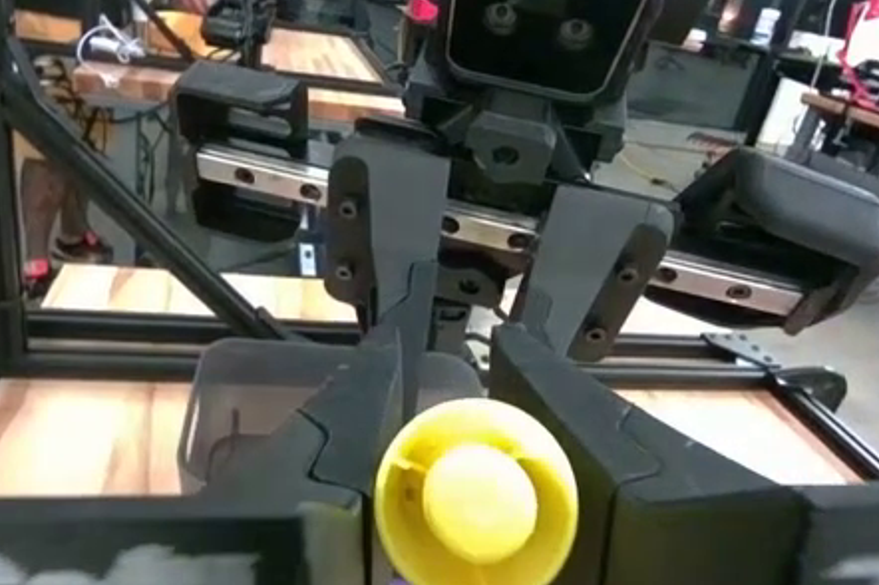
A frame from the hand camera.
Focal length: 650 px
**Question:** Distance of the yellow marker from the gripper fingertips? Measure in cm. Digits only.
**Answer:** 5

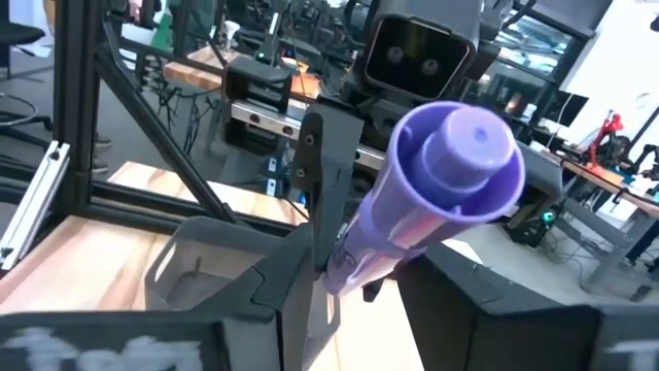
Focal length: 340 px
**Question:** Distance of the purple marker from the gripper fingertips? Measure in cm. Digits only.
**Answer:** 6

